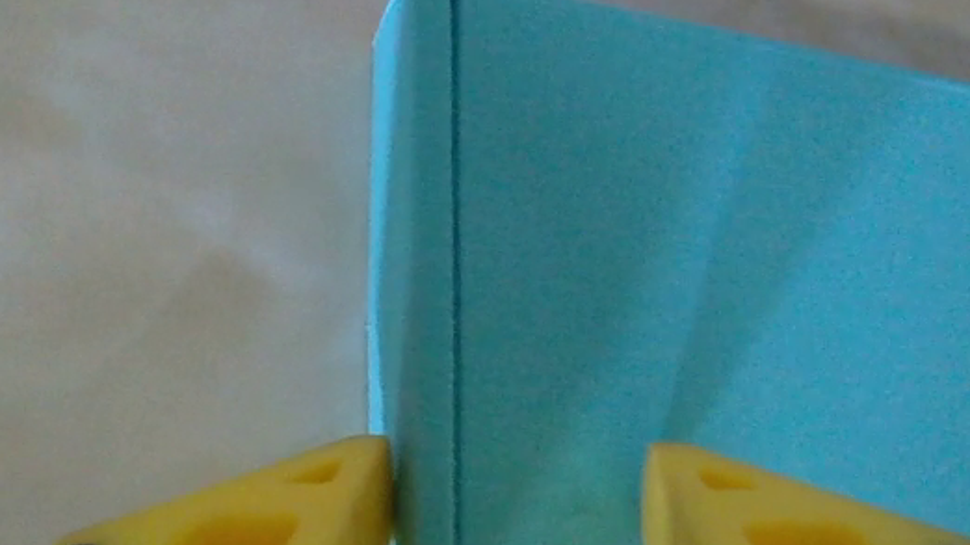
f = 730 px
You point straight at the teal box at (835, 270) after moving 4.7 centimeters right and 1.6 centimeters up.
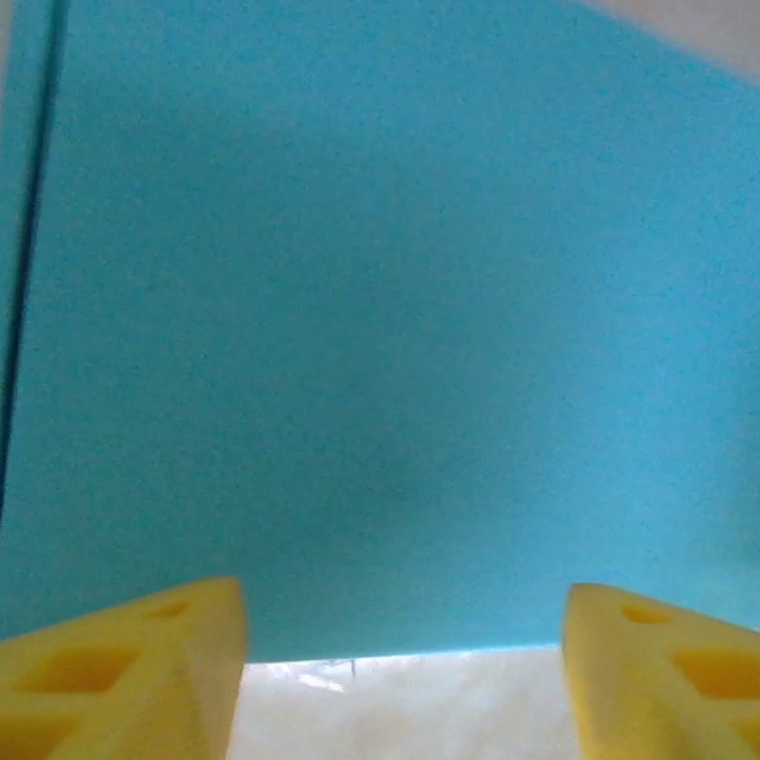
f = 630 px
You point straight at the teal box at (407, 315) after moving 0.1 centimeters right and 2.5 centimeters up.
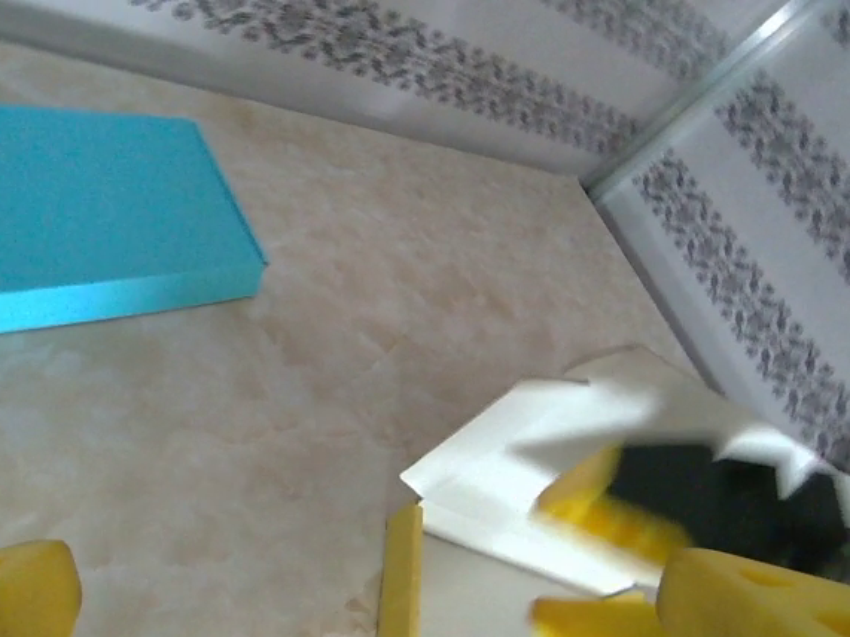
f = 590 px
You point straight at the teal box at (43, 216) after moving 17.6 centimeters left and 0.5 centimeters up.
